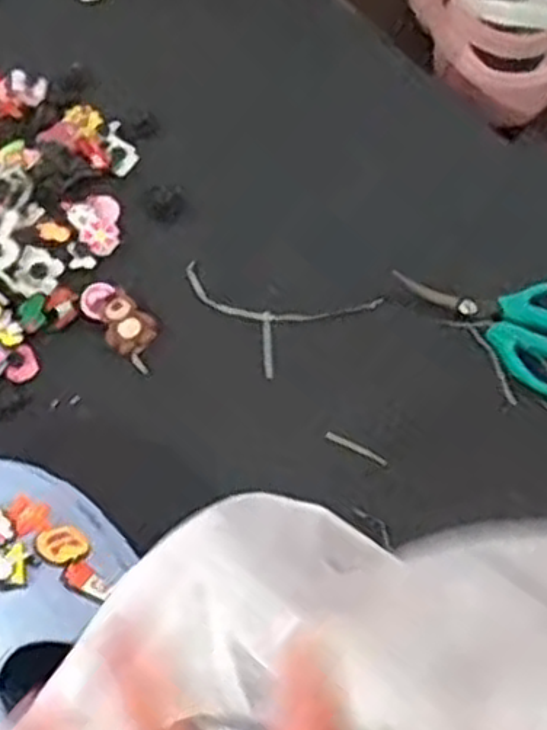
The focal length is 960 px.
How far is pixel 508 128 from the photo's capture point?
0.847 meters

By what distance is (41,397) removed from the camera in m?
0.601

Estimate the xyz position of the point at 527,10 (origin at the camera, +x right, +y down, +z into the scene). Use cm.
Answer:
(20.3, -28.7, 82.1)

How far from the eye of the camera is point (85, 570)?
452 mm

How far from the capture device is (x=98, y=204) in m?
0.666

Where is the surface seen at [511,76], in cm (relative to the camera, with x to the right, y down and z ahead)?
(19.4, -23.9, 83.6)

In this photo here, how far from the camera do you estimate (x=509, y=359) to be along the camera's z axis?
0.634m

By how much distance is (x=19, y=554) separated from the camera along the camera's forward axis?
1.467 ft

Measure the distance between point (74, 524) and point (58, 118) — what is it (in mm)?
348

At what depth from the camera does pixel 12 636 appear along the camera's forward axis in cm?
41.9

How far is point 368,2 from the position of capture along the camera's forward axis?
3.779ft

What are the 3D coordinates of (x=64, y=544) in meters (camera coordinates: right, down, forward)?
(-0.104, 0.089, 0.462)

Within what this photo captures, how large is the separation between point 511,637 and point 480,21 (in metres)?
0.656

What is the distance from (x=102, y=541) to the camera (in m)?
0.485

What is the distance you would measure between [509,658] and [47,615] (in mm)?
230
